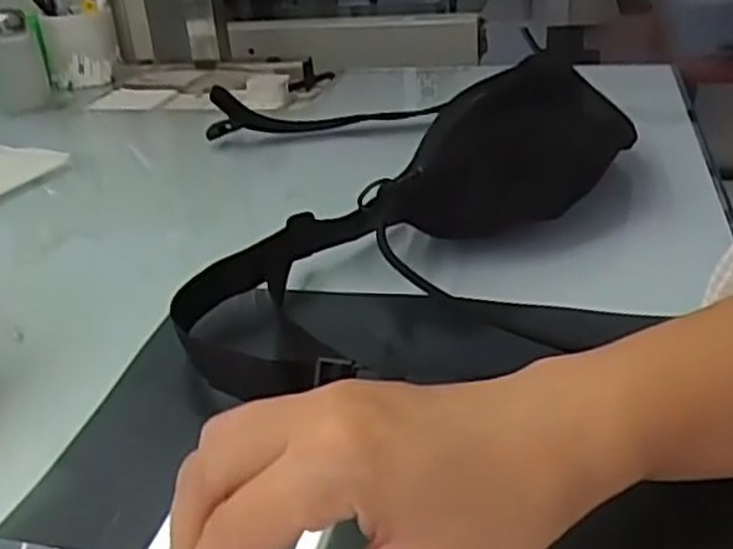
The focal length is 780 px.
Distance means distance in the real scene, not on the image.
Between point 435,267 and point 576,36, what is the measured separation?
759mm

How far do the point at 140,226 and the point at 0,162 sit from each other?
459mm

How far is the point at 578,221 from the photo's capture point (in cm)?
53.4

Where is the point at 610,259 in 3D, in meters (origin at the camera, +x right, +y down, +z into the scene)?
(0.178, -0.011, 0.572)

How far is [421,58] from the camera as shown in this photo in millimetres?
1146

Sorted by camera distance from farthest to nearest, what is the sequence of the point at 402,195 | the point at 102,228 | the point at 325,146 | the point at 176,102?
the point at 102,228 > the point at 176,102 > the point at 325,146 > the point at 402,195

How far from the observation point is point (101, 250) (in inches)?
45.59

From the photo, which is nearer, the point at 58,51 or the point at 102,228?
the point at 58,51

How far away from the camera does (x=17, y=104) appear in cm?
99.6

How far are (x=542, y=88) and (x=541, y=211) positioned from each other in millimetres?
143

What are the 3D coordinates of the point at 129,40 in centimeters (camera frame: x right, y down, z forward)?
(-33.3, -33.0, 108.9)

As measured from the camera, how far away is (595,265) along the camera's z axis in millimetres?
565

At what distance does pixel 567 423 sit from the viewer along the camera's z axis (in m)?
0.241

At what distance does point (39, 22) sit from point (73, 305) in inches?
16.49

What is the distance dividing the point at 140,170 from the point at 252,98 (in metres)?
0.259

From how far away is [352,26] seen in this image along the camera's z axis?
1161 millimetres

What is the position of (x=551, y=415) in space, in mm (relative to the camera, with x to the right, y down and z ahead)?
(57, 44, 244)

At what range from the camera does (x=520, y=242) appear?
524 millimetres

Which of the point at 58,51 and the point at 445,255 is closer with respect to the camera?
the point at 445,255

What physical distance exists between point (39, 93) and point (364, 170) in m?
0.460

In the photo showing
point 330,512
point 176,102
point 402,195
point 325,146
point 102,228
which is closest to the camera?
point 330,512

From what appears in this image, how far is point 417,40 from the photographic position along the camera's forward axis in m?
1.144

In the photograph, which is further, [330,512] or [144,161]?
[144,161]
